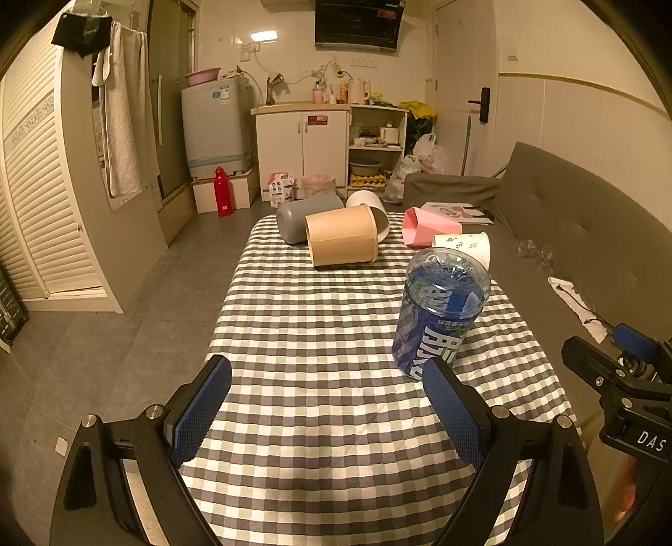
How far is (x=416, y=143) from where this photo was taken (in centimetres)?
186.4

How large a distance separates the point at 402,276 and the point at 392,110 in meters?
1.994

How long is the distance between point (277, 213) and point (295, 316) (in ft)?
0.644

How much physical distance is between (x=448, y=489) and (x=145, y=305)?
1.314 m

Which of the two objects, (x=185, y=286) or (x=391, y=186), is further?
(x=391, y=186)

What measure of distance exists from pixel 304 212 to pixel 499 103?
1.579 metres

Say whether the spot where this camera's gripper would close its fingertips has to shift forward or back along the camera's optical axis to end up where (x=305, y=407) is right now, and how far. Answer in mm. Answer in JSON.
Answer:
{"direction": "forward", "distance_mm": 72}

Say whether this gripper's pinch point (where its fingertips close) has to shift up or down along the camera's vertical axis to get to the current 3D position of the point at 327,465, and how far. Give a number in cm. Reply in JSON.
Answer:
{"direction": "down", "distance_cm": 10.0}

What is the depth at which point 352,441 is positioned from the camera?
17.8 centimetres

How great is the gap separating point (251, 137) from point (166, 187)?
0.822 metres

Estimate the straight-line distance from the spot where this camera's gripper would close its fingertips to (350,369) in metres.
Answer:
0.116

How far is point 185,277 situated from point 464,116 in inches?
83.27

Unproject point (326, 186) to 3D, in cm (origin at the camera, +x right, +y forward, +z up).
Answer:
(0.4, 175.5, 72.1)

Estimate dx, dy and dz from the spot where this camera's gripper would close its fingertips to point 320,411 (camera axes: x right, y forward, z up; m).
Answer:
(-0.005, 0.069, -0.070)

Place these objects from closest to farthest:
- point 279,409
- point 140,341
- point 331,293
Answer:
point 279,409 → point 331,293 → point 140,341

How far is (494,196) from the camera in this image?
111.4 cm

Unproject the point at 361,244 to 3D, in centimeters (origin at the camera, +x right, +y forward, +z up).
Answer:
(4.6, 33.5, 5.6)

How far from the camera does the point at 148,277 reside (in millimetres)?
1201

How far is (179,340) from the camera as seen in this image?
0.876 m

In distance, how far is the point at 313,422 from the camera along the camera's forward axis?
0.628 ft

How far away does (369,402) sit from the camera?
206 millimetres

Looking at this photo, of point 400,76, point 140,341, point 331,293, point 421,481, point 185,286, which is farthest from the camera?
point 400,76

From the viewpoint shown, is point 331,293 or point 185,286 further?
point 185,286

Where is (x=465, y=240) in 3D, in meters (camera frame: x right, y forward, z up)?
(0.197, 0.323, 0.065)

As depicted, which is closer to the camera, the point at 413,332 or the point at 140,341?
the point at 413,332

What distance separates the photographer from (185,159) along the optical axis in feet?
5.416

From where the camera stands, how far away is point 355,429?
0.186 m
